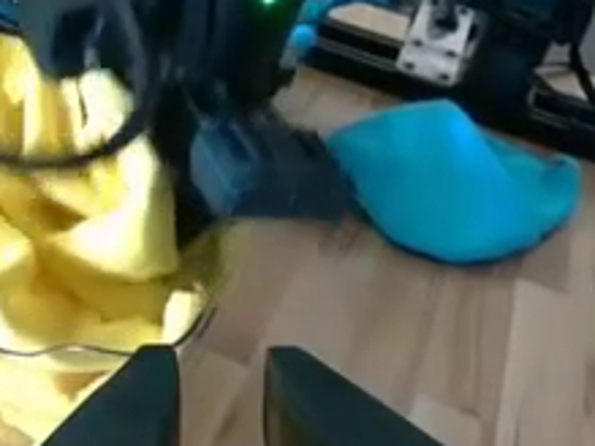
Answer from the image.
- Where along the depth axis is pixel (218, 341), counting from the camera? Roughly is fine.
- 48 centimetres
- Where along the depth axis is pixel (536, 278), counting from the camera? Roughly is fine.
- 61 centimetres
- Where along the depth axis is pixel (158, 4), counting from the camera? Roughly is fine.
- 31 centimetres
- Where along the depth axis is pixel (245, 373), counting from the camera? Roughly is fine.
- 47 centimetres
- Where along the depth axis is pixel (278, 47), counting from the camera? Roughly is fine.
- 34 centimetres
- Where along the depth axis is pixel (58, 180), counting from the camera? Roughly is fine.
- 35 centimetres
